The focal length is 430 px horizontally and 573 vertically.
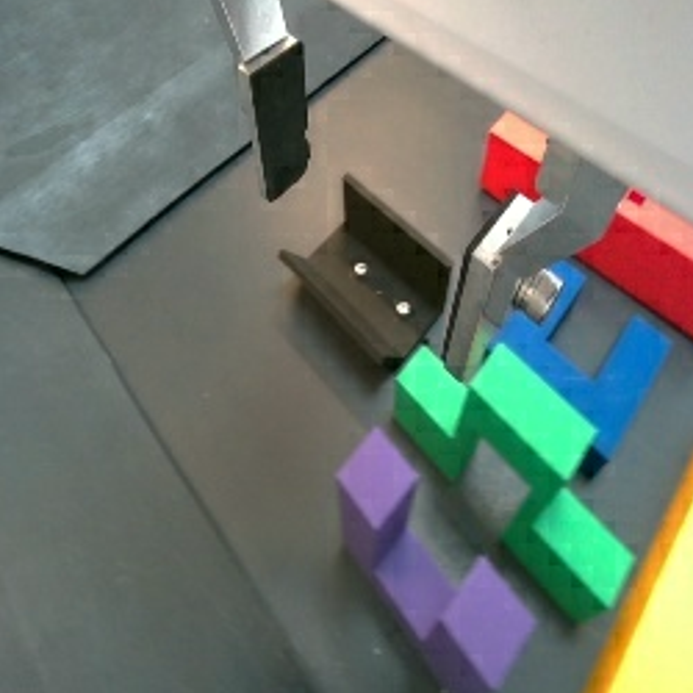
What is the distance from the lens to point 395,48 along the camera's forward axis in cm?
56.2

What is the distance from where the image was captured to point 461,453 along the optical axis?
11.32 inches

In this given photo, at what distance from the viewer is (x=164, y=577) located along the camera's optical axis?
0.849ft

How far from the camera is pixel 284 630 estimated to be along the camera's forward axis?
284 mm

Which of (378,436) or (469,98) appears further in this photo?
(469,98)

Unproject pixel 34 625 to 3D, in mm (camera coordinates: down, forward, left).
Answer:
(102, 207, 152)

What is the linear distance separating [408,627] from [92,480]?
21.3 cm

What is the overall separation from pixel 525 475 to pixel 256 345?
0.231 meters

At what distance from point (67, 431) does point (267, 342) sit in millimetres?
156

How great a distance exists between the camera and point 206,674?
0.234 meters

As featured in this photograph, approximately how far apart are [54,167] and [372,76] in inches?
14.26

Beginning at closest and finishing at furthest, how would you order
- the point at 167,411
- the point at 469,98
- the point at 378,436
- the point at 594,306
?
the point at 378,436 < the point at 167,411 < the point at 594,306 < the point at 469,98

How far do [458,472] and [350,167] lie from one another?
277mm

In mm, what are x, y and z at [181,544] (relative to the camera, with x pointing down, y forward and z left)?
(98, 281, 108)

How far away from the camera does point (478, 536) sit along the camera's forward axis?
30.4 centimetres

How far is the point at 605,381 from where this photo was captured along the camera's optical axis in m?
0.316

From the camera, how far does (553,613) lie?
0.281 m

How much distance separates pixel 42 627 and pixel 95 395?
15.2 cm

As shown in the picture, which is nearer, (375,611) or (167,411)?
(375,611)

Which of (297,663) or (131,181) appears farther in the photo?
(131,181)

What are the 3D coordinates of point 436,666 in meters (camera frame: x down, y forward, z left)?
(0.139, 0.250, -0.052)

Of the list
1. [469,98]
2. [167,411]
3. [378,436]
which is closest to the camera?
[378,436]

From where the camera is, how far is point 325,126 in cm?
50.1
